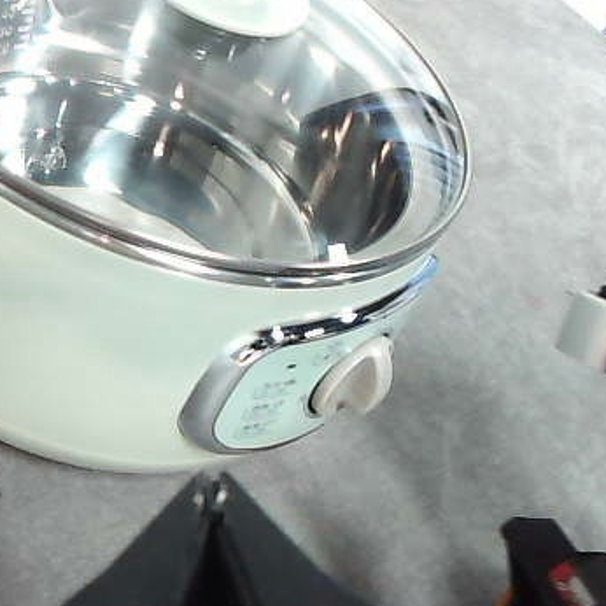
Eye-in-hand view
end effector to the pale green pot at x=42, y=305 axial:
12.0 cm
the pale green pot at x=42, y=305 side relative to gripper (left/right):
left
